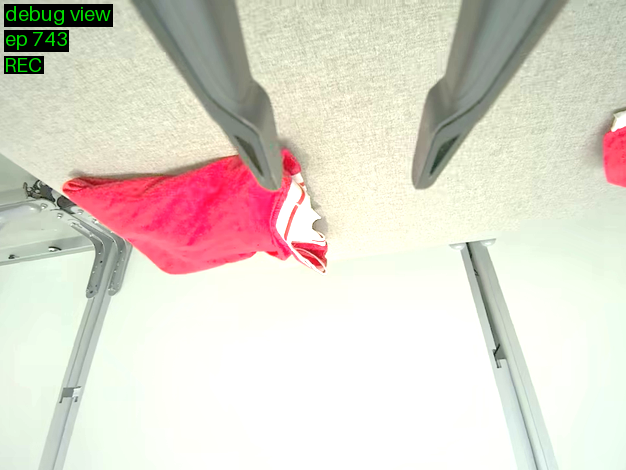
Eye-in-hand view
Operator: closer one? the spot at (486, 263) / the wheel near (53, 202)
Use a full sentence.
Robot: The spot at (486, 263) and the wheel near (53, 202) differ in depth, and the closer of them is the spot at (486, 263).
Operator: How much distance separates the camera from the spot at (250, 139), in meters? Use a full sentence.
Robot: From the look of it, the spot at (250, 139) is 0.083 metres from the camera.
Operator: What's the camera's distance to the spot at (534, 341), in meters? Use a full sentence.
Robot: Relative to the camera, the spot at (534, 341) sits at a depth of 0.636 metres.
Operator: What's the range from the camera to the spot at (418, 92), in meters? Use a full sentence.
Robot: The distance between the lens and the spot at (418, 92) is 0.200 metres.
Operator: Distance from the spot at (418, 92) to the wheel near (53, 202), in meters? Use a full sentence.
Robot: The distance of the wheel near (53, 202) from the spot at (418, 92) is about 1.005 metres.
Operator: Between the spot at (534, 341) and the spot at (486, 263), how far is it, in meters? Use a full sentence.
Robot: In the real scene, the spot at (486, 263) and the spot at (534, 341) are separated by 0.189 metres, point to point.
